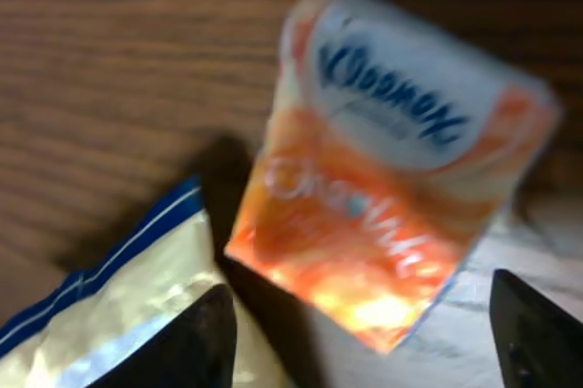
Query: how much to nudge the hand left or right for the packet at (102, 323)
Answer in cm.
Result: 8.0cm to the left, approximately.
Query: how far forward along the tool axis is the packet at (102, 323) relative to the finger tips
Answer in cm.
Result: 2.5cm forward.
